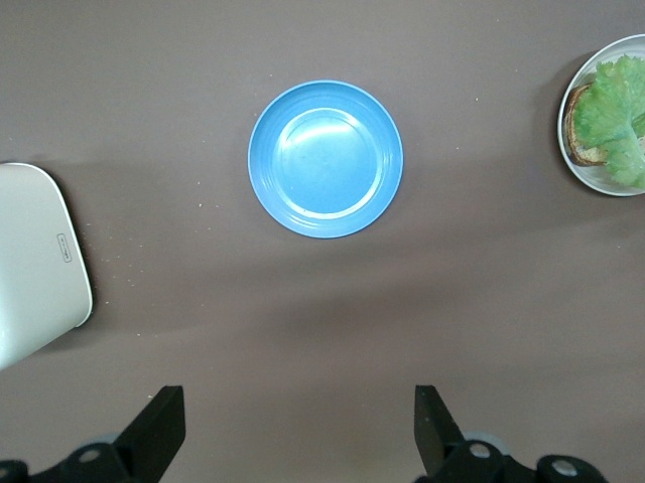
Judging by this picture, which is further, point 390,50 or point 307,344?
point 307,344

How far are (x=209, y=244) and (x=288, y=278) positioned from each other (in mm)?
120

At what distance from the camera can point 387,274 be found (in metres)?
0.554

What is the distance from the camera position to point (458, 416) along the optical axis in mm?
602

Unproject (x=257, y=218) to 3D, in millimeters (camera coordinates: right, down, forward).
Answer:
(-93, -37, 536)

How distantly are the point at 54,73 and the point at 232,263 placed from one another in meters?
0.328

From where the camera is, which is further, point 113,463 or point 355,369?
point 355,369

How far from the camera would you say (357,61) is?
19.57 inches

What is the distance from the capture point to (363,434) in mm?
606

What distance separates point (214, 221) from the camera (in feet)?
1.756

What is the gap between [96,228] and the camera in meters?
0.533

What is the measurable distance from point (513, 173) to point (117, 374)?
0.639 meters

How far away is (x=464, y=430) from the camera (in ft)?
1.994

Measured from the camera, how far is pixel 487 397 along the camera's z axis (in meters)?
0.597

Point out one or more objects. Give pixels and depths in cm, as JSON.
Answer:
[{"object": "toaster", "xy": [35, 262], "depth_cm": 44.4}]

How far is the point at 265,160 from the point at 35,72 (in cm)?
31.0

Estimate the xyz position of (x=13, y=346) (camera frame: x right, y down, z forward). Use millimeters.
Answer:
(-330, 107, 409)

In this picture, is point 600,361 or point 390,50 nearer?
point 390,50
